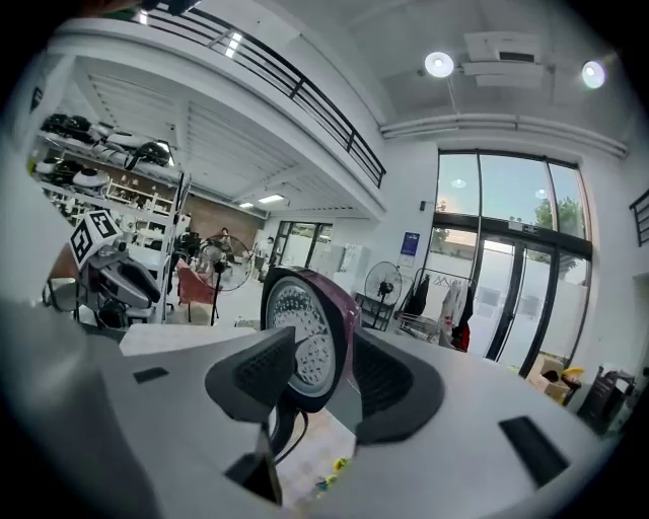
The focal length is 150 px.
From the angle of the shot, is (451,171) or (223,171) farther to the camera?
(223,171)

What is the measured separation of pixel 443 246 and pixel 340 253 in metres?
2.15

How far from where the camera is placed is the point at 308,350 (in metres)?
0.24

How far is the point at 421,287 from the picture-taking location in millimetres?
2393

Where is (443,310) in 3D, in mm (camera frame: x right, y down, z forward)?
(2011, 945, 2152)

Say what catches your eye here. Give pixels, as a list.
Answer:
- lid (305,336)

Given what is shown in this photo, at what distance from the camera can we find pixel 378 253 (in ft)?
10.58

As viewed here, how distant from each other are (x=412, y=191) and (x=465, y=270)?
1.97 m

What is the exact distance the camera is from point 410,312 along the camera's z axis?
2399 mm

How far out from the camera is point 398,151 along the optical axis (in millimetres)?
3362

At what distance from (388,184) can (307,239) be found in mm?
2994

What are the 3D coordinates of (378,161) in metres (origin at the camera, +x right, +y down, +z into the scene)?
(1.246, -2.176, 3.154)

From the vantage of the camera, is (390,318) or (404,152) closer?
(390,318)

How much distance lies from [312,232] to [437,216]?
357.1 cm

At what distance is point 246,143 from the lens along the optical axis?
6.559ft

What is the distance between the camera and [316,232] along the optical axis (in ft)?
16.21

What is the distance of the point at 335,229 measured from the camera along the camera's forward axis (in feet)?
13.80

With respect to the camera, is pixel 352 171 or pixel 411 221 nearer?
pixel 352 171
